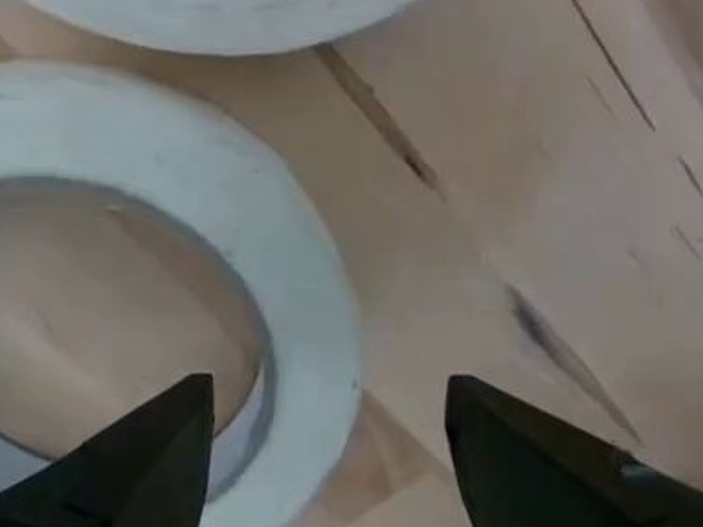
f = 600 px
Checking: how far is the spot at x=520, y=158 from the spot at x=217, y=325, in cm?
Close to 7.0 cm.
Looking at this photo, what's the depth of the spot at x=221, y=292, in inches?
Looks like 4.8 in.
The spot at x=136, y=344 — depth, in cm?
12.6 cm from the camera.
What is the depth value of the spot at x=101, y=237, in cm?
Somewhere near 11.5 cm.
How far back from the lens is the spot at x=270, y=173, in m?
Estimated at 0.101 m.
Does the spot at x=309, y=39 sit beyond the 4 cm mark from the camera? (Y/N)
Y
